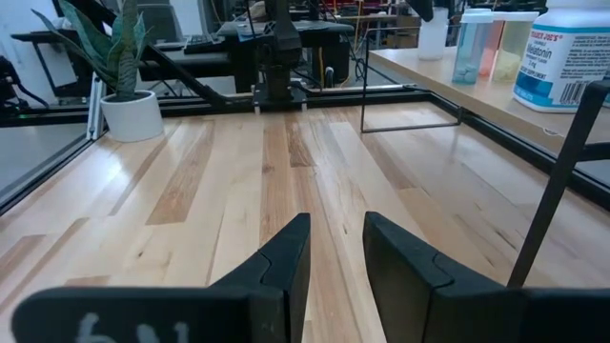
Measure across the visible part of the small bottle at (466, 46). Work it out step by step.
True span: about 2.2 cm
Opposite edges: (458, 45), (482, 49)
Span in pixels = sqrt((482 - 458)^2 + (49 - 45)^2) = 24 px
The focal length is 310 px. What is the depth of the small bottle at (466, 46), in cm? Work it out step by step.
Distance from the camera = focal length * true span / span in pixels = 310 * 2.2 / 24 = 28.4 cm
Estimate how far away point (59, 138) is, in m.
0.61
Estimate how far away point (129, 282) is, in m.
0.29
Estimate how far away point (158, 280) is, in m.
0.29
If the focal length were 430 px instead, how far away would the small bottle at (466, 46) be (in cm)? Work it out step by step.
Distance from the camera = focal length * true span / span in pixels = 430 * 2.2 / 24 = 39.4 cm
